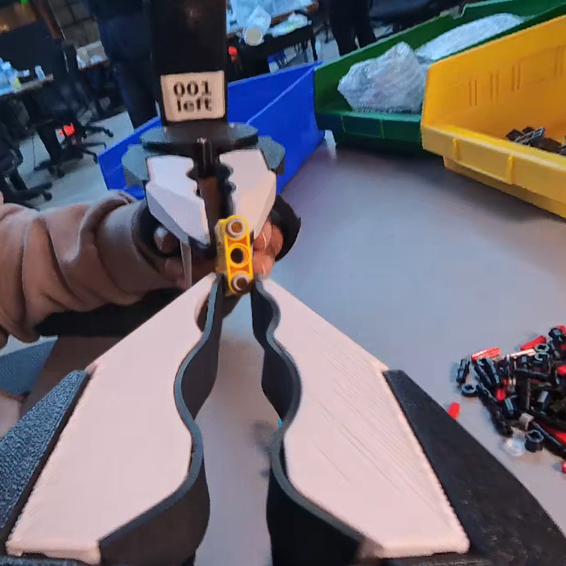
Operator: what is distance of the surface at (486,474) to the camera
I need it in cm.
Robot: About 7.4 centimetres from the camera.
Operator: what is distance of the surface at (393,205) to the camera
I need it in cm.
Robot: About 48.3 centimetres from the camera.
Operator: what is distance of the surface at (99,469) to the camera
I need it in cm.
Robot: About 6.9 centimetres from the camera.
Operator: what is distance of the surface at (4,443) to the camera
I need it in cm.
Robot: About 7.3 centimetres from the camera.
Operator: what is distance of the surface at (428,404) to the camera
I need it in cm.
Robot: About 8.9 centimetres from the camera.
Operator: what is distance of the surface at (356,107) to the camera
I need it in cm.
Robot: About 62.0 centimetres from the camera.
